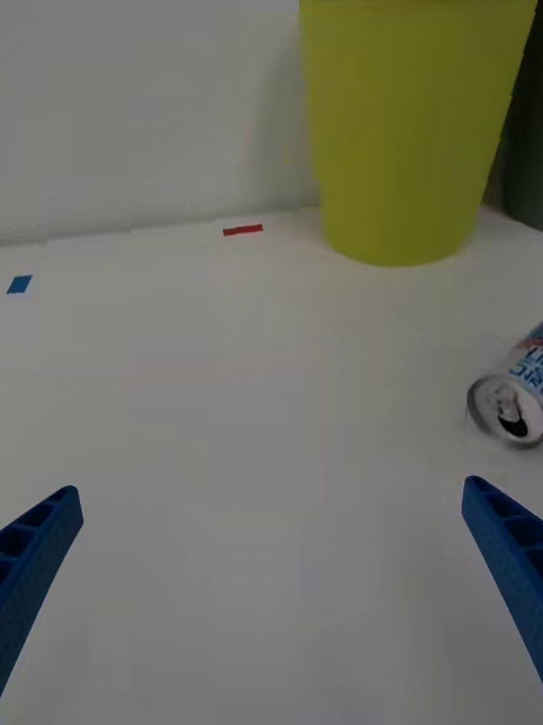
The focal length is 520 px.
Measured from the camera, pixel <228, 441> is 13 inches away.
How much farther pixel <109, 553> is than pixel <433, 629> from the camera: 2 inches.
From where the picture was taken, pixel <251, 442> is about 13 inches away.
Looking at pixel <96, 70> and pixel <454, 407>, the camera sits closer to pixel <454, 407>.
The camera depth at pixel <270, 74> is 21 inches.
Between pixel <96, 70> and pixel <109, 553>, the distance is 19 inches.
